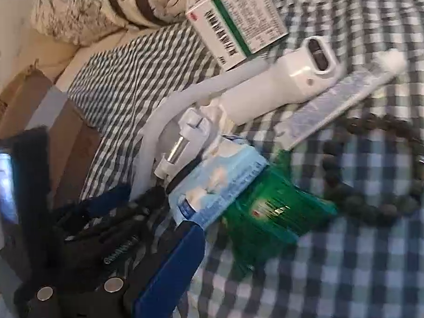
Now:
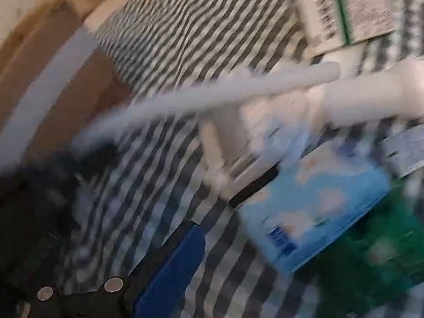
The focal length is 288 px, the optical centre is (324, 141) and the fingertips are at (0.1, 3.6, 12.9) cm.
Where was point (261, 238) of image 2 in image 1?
[175, 209]
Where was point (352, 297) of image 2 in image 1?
[250, 253]
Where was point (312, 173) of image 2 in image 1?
[211, 159]
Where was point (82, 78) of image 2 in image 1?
[58, 129]
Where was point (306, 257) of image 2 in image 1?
[206, 221]
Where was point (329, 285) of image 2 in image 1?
[236, 246]
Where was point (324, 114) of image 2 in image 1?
[228, 116]
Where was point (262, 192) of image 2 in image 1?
[182, 181]
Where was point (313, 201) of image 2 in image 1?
[207, 177]
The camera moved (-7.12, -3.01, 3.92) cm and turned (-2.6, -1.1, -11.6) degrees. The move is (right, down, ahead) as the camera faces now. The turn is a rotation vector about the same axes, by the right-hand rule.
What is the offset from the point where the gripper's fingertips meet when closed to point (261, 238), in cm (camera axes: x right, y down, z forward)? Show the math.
Match in image 1: (175, 209)
Lens distortion: too large to triangulate
Estimated depth ≈ 13.4 cm
Right of the camera ≈ -3.1 cm
Down from the camera ≈ 4.7 cm
From the fingertips = (right, down, depth) - fingertips = (-3.1, 4.7, 13.4) - (0.1, 3.6, 12.9) = (-3.2, 1.1, 0.5) cm
Between the fingers? maybe
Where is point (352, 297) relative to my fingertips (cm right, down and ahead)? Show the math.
Match in image 1: (250, 253)
Lens distortion: too large to triangulate
Estimated depth ≈ 13.5 cm
Right of the camera ≈ 1.5 cm
Down from the camera ≈ 8.2 cm
From the fingertips = (right, down, depth) - fingertips = (1.5, 8.2, 13.5) - (0.1, 3.6, 12.9) = (1.4, 4.6, 0.6) cm
Between the fingers? no
